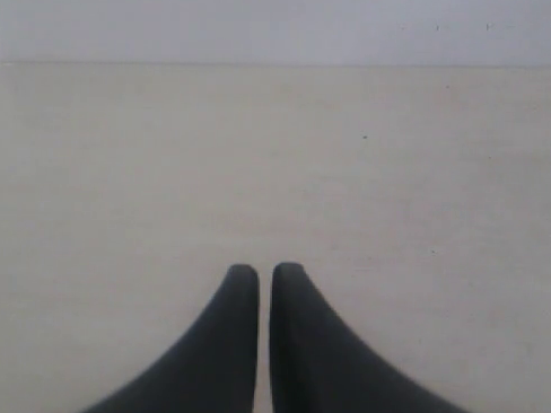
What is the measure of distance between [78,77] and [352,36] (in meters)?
0.324

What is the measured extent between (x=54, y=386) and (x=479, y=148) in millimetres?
387

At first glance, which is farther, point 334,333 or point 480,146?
point 480,146

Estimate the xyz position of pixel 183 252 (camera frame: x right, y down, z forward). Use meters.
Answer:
(-0.066, 0.033, 0.401)

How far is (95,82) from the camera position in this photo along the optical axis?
637 millimetres

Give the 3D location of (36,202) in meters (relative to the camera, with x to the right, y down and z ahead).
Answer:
(-0.195, -0.003, 0.454)

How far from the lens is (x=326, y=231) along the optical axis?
0.413 meters

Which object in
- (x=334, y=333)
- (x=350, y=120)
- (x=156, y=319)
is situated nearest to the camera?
(x=334, y=333)

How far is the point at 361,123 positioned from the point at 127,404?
0.498 m

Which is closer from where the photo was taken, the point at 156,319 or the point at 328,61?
the point at 156,319

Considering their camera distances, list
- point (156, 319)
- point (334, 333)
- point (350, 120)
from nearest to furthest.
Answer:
point (334, 333), point (156, 319), point (350, 120)

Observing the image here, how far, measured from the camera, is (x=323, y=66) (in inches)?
25.43

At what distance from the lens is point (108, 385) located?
1.035ft

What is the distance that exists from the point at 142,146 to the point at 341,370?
470mm

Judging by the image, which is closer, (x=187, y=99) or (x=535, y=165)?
(x=535, y=165)

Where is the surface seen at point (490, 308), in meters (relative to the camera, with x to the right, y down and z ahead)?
(0.132, 0.063, 0.351)

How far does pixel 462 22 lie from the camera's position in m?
0.596

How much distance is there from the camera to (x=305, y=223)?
0.422m

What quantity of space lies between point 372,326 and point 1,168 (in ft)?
1.166

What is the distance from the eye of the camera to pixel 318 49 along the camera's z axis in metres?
0.633

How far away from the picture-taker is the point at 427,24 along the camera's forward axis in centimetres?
60.1

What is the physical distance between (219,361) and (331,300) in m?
0.288

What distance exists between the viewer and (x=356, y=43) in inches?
24.56
